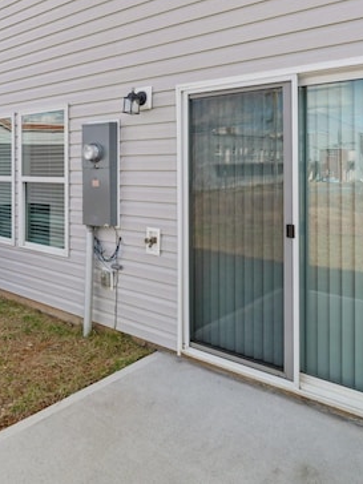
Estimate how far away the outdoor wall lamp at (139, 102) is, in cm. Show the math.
Edges: (122, 100), (152, 100)
Physical span ≈ 24.2 cm
Span in pixels = 152 - 122 = 30 px
Focal length ≈ 440 px
Depth = focal length · physical span / span in pixels = 440 · 24.2 / 30 = 354.9 cm
